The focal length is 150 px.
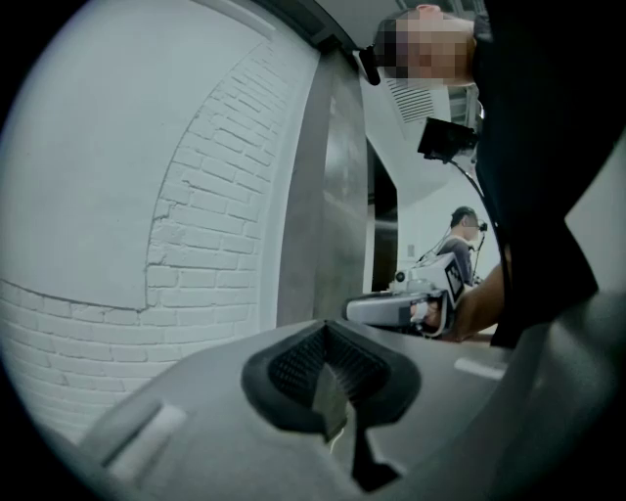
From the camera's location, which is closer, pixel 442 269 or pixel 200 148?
pixel 442 269

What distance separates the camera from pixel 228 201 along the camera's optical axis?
450 millimetres

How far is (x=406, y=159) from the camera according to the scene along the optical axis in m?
1.769

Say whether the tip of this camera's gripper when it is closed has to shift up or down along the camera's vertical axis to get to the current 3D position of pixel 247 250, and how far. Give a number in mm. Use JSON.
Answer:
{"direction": "up", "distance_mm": 49}

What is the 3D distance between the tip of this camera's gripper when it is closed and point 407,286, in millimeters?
145

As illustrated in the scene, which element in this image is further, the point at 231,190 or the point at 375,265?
the point at 375,265

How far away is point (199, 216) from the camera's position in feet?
1.254

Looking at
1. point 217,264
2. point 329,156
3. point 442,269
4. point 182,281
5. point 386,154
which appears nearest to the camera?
point 442,269

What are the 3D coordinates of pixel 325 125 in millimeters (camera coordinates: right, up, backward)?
(42, 525, -519)

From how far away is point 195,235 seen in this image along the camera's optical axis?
0.377 meters

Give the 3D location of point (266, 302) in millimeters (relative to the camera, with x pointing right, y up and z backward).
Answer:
(-194, -215, -550)

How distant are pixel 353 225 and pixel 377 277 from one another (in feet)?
5.904

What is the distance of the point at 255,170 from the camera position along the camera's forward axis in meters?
0.516

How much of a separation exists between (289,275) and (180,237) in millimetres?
381

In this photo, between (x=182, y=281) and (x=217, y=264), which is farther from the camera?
(x=217, y=264)

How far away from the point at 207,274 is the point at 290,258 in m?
0.291

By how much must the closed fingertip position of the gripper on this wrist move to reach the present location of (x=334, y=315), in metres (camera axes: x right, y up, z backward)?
(0.063, -0.201, -0.419)

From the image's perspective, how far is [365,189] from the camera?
71.9 centimetres

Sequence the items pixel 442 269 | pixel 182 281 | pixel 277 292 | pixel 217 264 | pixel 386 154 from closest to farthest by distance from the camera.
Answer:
pixel 442 269, pixel 182 281, pixel 217 264, pixel 277 292, pixel 386 154

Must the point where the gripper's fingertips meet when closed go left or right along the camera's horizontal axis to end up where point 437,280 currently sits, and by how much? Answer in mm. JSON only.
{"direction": "right", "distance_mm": 148}

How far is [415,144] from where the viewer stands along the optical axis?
1.450 meters

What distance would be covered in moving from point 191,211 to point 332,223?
45.9 centimetres

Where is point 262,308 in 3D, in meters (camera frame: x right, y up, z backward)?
(-0.208, -0.238, -0.541)

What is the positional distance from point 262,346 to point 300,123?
3.007 ft

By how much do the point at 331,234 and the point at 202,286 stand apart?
45.7 centimetres

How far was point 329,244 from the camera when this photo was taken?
1.629ft

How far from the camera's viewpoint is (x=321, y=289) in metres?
0.471
